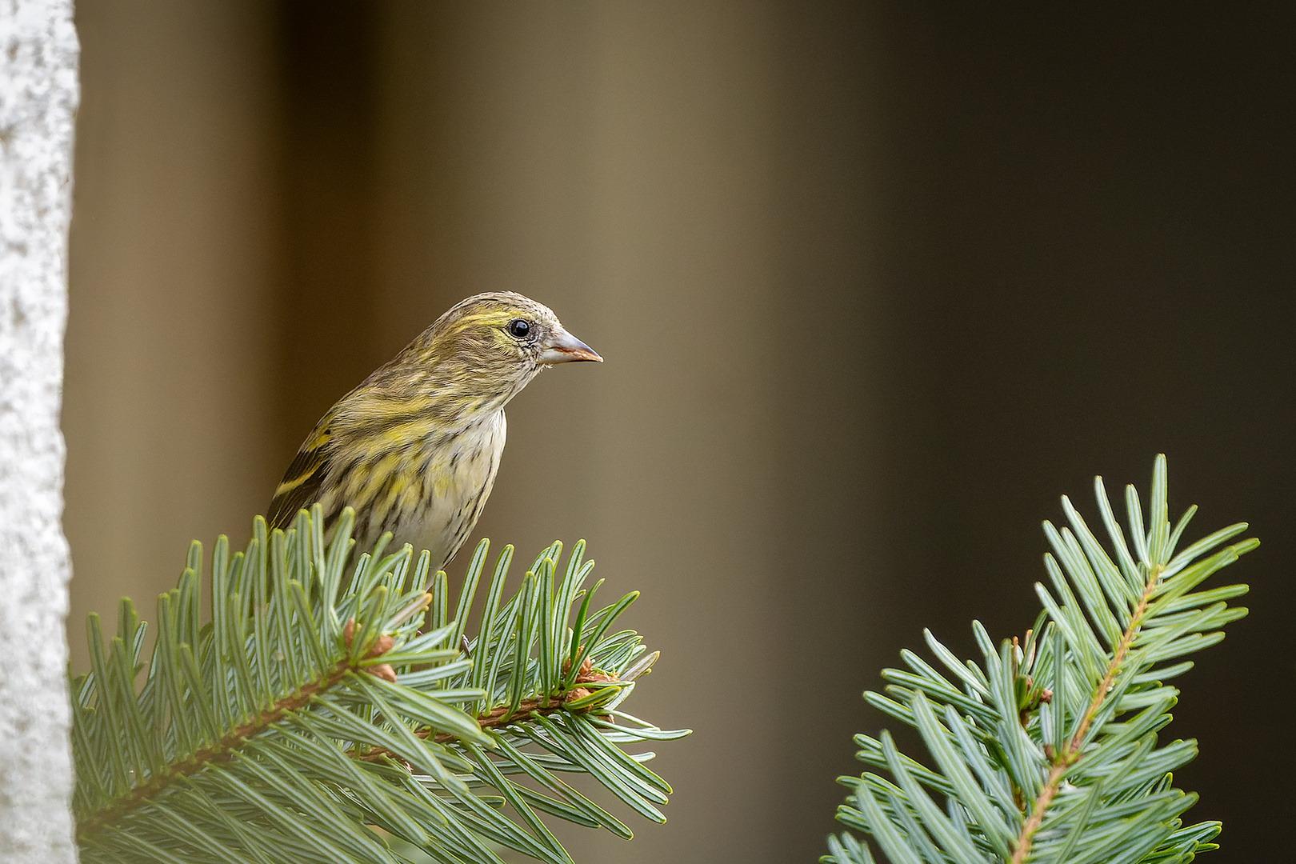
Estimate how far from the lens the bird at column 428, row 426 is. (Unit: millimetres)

It's about 272 mm away.

